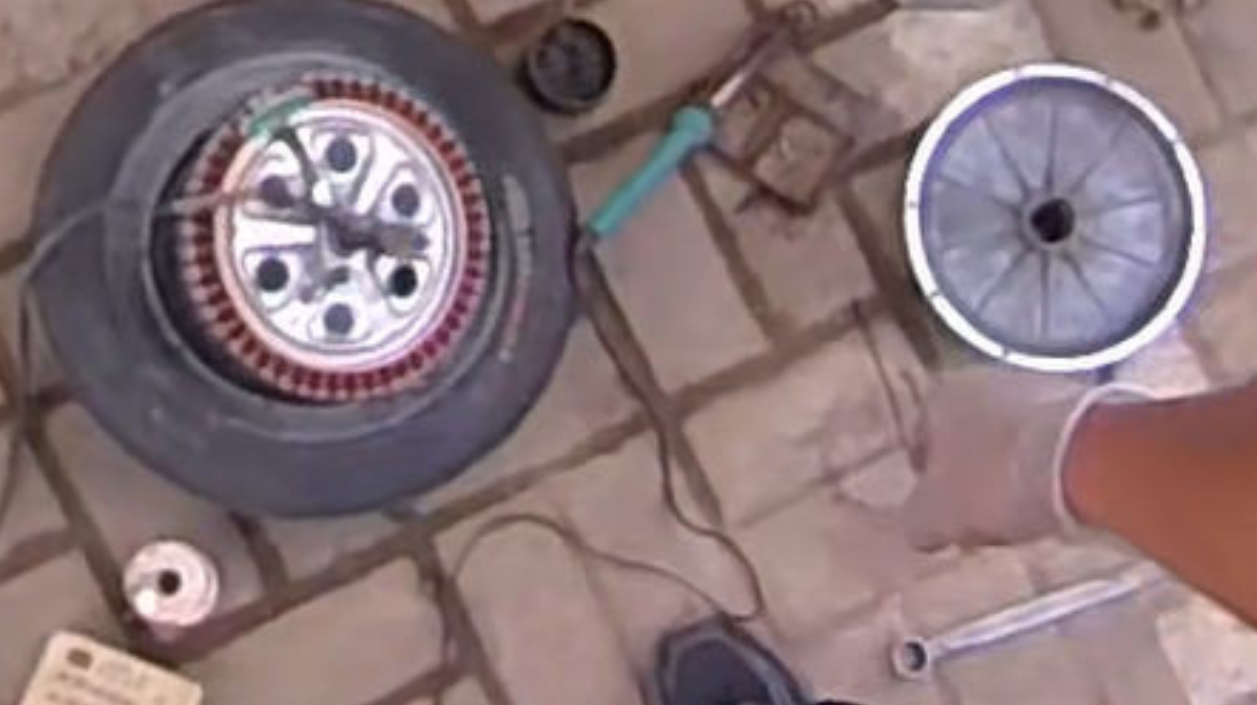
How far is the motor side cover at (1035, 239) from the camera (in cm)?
146.2
